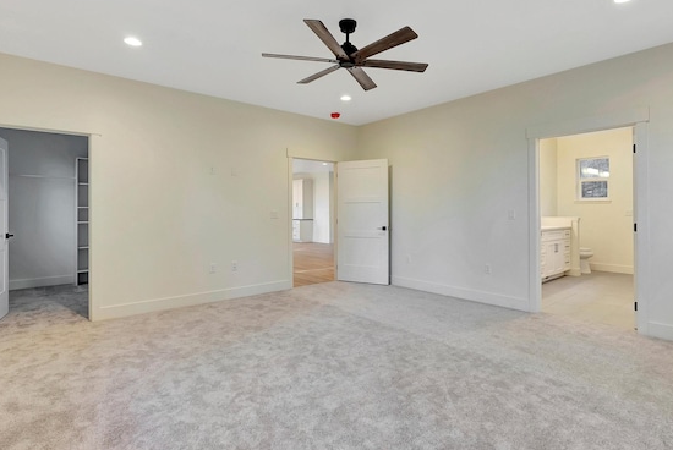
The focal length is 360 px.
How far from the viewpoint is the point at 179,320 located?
155 inches

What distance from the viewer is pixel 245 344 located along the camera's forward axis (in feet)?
10.6

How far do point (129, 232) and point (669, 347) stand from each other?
214 inches

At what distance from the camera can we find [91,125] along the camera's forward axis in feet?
12.8

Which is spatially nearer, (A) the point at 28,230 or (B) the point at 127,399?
(B) the point at 127,399

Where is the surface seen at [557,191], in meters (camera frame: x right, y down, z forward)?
(4.60, -0.70, 7.24)

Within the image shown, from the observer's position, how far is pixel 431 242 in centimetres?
519

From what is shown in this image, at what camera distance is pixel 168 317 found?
13.4ft

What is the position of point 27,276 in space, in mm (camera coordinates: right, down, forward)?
(-4730, 789, 5681)

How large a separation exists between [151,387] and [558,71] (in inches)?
187

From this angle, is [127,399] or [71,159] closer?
[127,399]

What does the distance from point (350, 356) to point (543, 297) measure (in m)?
3.25

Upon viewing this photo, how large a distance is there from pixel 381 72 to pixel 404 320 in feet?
8.85

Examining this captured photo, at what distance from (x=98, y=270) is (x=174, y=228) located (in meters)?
0.89

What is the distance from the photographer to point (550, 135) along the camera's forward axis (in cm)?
388

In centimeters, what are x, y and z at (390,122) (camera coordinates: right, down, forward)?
(89, -167, 573)

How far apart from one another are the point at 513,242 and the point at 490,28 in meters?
2.45

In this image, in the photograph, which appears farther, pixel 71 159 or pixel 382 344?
pixel 71 159

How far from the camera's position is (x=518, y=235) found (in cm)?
419

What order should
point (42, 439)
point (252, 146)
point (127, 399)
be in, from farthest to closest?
1. point (252, 146)
2. point (127, 399)
3. point (42, 439)

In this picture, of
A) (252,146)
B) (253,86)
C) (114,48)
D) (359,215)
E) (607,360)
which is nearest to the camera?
(607,360)

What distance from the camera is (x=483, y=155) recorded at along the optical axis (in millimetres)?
4503

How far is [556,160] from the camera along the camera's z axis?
23.4ft
